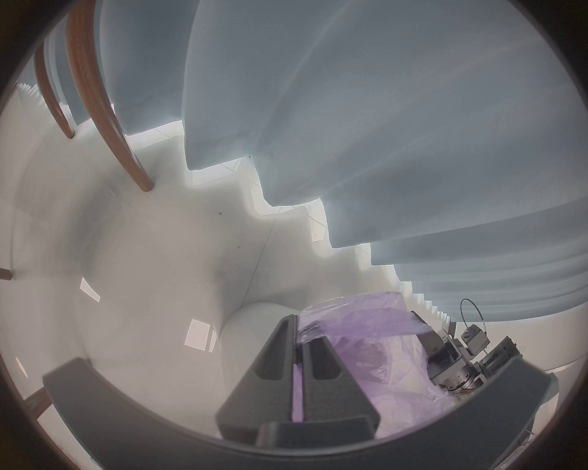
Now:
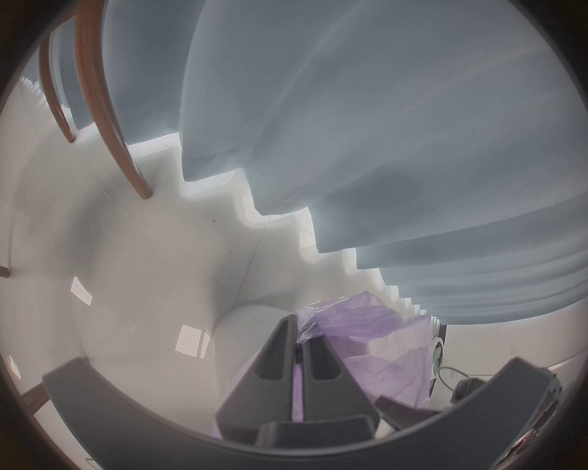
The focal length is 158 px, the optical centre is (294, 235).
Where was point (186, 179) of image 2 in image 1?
[190, 167]
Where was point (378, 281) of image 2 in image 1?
[392, 276]
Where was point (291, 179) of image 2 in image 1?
[305, 165]
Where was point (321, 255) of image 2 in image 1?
[334, 250]
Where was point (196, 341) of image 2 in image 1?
[203, 340]
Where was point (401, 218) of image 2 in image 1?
[425, 211]
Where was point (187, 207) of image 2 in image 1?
[192, 199]
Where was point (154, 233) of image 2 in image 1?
[157, 227]
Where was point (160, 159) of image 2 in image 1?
[162, 149]
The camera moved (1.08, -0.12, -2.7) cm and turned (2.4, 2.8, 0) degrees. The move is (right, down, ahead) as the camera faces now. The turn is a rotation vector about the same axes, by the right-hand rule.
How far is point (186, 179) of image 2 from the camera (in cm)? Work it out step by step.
Same point in image 1: (190, 167)
Lens distortion: too large to triangulate
Estimated depth ≈ 28.3 cm
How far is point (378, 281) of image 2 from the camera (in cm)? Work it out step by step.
Same point in image 1: (392, 276)
Lens distortion: too large to triangulate
Estimated depth ≈ 65.5 cm
